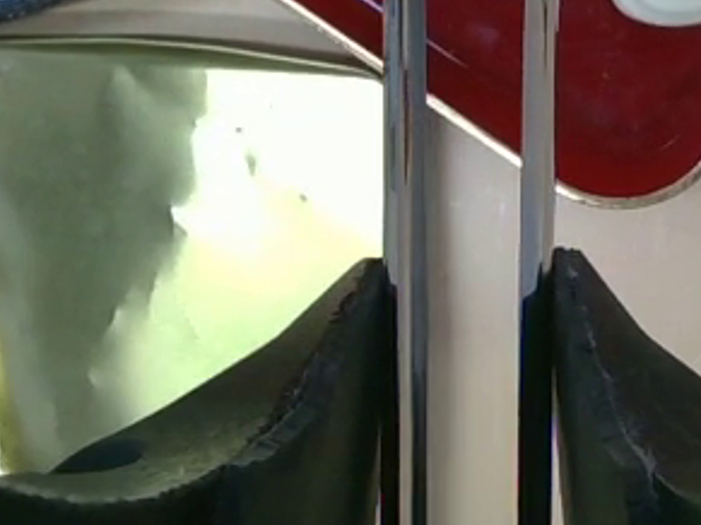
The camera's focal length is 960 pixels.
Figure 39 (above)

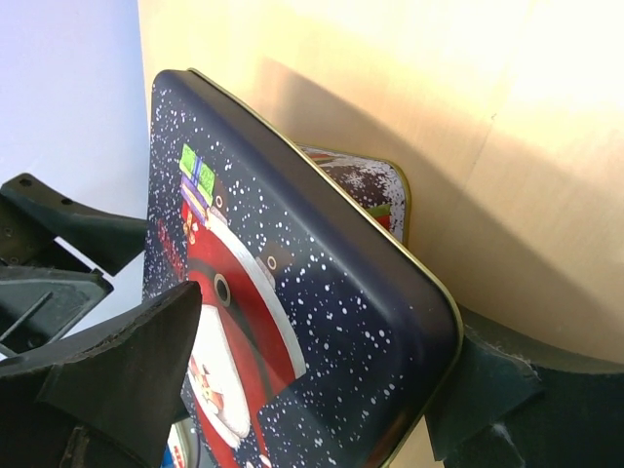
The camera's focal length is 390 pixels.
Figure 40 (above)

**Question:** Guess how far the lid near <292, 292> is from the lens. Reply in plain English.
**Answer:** The lid near <292, 292> has a depth from the camera of 10.9 centimeters.

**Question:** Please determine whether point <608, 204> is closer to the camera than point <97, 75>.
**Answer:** Yes.

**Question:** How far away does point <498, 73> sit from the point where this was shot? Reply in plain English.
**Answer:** As far as I can tell, point <498, 73> is 10.1 centimeters from the camera.

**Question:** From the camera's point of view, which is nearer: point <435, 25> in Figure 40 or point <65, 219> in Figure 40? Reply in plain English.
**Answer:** Point <435, 25> in Figure 40 and point <65, 219> in Figure 40 differ in depth, and the closer of them is point <435, 25> in Figure 40.

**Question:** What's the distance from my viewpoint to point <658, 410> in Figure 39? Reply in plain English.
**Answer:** Point <658, 410> in Figure 39 is at a depth of 8.4 centimeters.

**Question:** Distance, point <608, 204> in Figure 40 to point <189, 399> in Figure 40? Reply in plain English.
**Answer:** From point <608, 204> in Figure 40 to point <189, 399> in Figure 40 it is 20.1 centimeters.

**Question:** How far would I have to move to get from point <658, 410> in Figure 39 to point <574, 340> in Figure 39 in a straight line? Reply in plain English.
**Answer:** The 3D distance between point <658, 410> in Figure 39 and point <574, 340> in Figure 39 comes to 2.2 centimeters.

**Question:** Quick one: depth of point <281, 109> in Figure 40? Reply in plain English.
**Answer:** The camera sees point <281, 109> in Figure 40 at a depth of 20.9 centimeters.

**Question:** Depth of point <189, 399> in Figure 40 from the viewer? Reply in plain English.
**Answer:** Looking through the camera, point <189, 399> in Figure 40 is about 20.4 centimeters away.

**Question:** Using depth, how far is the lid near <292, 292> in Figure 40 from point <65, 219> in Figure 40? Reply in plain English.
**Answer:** A string stretched from the lid near <292, 292> in Figure 40 to point <65, 219> in Figure 40 would measure 25.0 centimeters.

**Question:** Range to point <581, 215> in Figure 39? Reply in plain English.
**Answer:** The camera's distance to point <581, 215> in Figure 39 comes out to 26.2 centimeters.

